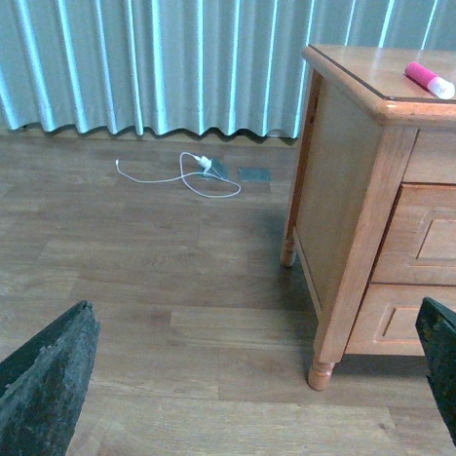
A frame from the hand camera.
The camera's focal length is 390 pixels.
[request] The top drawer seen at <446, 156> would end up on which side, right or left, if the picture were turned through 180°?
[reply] left
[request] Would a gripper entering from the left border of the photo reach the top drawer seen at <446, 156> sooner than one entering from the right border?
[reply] no
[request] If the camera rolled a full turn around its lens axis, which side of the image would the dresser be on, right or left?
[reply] right
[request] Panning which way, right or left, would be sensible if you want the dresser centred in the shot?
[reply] right
